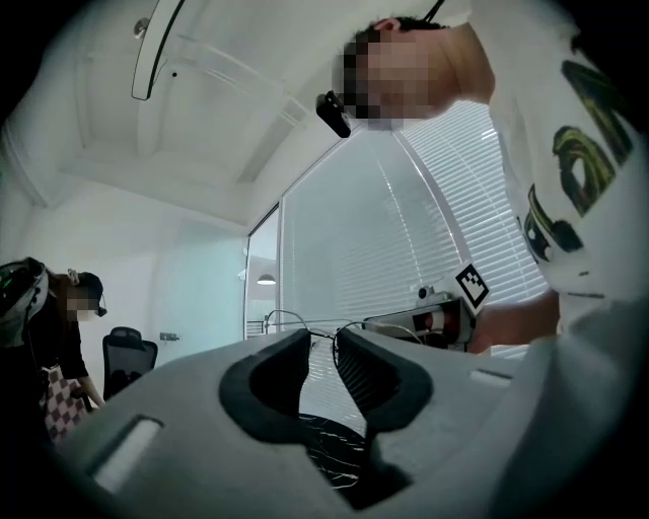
Relative to the camera, the surface at <220, 192> sits at a depth of 201 centimeters.
The surface at <420, 246> lies at roughly 51 centimeters from the camera.
The z-distance from the camera to the surface at <427, 211> is 51 centimeters.
